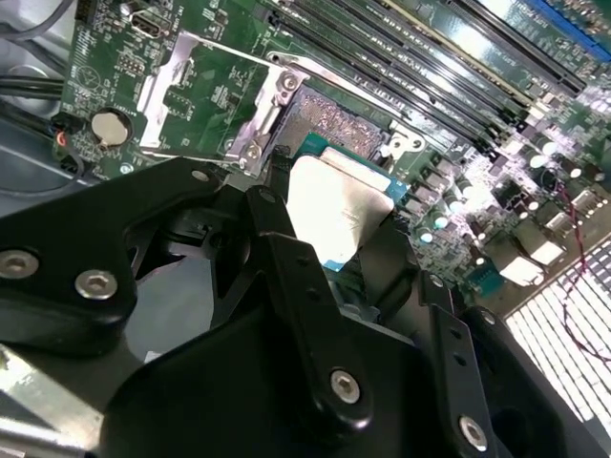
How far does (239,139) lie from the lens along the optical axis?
0.212 metres

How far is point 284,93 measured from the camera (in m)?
0.204

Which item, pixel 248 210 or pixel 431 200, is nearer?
pixel 248 210

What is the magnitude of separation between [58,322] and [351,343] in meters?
0.048

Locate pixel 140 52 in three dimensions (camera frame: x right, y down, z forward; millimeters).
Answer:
(-86, -92, 197)

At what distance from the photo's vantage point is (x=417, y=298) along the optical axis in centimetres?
11.0

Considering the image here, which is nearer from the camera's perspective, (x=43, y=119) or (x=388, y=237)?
(x=388, y=237)

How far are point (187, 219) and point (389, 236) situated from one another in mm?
77

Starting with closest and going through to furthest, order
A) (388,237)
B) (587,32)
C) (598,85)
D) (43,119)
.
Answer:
(388,237) < (587,32) < (598,85) < (43,119)

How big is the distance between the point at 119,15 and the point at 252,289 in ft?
0.574

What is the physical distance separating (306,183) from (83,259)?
0.089m

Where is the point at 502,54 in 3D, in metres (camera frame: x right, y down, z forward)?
(0.101, -0.088, 0.191)

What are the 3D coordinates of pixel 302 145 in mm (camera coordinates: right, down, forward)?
(-1, -29, 135)

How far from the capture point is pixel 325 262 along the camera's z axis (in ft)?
0.543

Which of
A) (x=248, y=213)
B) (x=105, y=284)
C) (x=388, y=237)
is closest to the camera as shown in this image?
(x=105, y=284)

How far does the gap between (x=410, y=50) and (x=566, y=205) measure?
0.138 metres

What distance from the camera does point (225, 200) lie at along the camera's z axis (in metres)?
0.107

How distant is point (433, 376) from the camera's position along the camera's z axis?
77 millimetres

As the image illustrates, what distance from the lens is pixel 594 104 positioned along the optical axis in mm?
208

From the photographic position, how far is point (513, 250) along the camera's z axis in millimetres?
243

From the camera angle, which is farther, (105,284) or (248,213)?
(248,213)

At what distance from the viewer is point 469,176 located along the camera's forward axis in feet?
0.770

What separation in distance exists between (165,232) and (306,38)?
0.450 feet
